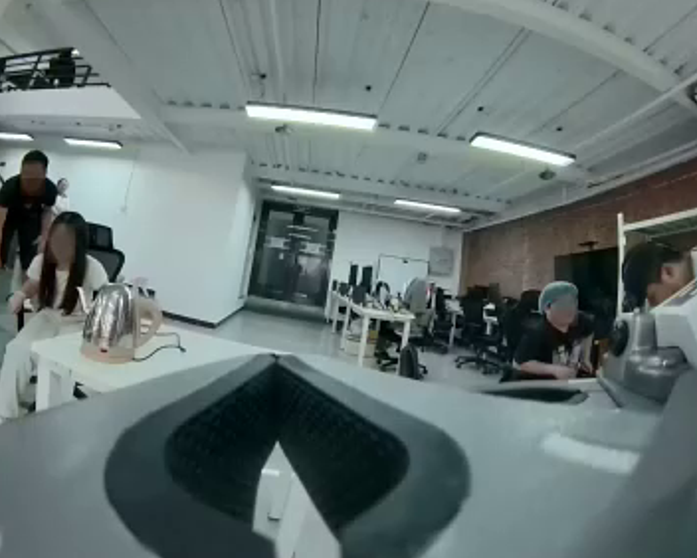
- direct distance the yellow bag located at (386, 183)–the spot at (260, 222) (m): Not in the image.
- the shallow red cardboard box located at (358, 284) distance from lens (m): Not in this picture.
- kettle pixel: (111, 321)
